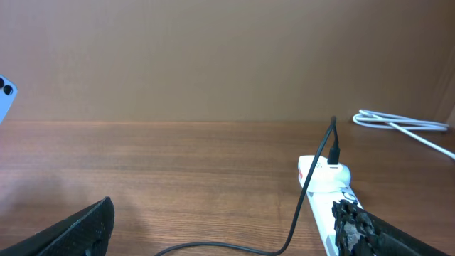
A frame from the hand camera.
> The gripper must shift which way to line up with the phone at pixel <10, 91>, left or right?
left
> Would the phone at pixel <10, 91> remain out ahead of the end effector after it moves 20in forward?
no
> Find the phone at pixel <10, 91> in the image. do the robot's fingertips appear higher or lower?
lower
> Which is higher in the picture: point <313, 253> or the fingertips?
the fingertips
